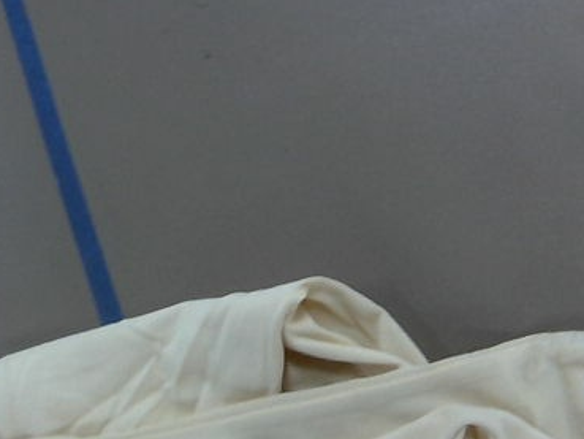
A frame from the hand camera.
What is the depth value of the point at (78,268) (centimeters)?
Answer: 29.0
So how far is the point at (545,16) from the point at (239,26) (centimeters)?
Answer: 11.1
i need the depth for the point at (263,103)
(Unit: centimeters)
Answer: 27.7
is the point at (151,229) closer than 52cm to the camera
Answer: Yes.
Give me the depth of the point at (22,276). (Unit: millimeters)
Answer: 296
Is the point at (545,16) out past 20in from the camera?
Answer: No.
